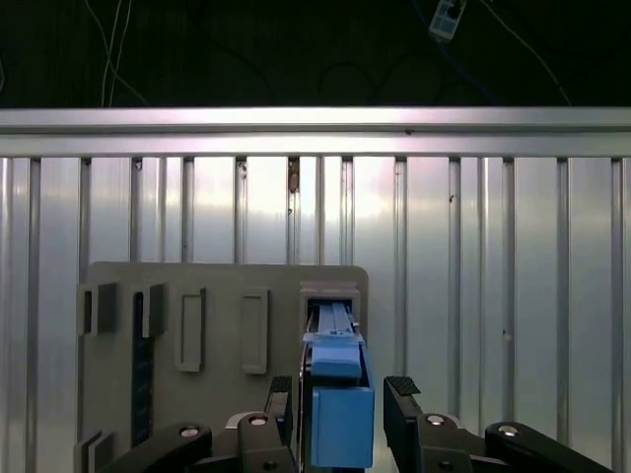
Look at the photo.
Is it more than 7 in from the camera to the grey slotted holder near (223, 296)? (Y/N)
Y.
Where along the depth axis is the point at (376, 235), counting from the camera in inches?
11.4 in.
In this photo, does the ribbed desk near (472, 296) lie less than 25 in from the point the shot was taken from? (Y/N)
Y.
the depth at the blue-framed disk near (336, 346) in inches?
5.5 in.
Can you tell how far the point at (507, 273) is from the camera in inches?
11.4 in.
Estimate, in the real 3D scene, the distance from the grey slotted holder near (223, 296) to the point at (376, 235). Answer in inches.
4.7 in.
What's the camera's distance to the point at (299, 172) in inches?
11.6 in.
